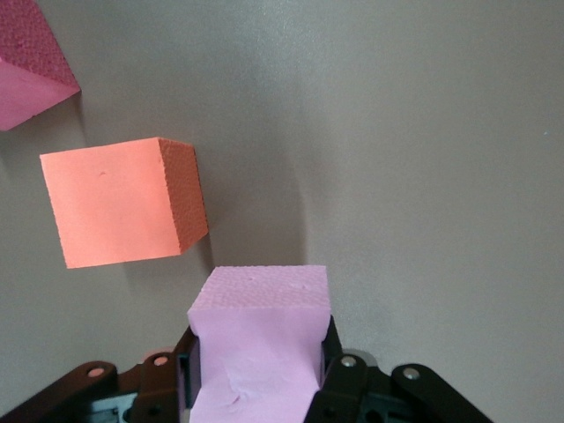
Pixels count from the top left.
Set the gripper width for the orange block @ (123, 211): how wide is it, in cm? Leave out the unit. 8.0
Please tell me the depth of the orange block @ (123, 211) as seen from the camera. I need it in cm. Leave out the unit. 17.2
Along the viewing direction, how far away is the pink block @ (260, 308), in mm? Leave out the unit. 129
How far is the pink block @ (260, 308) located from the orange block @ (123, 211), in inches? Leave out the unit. 3.6
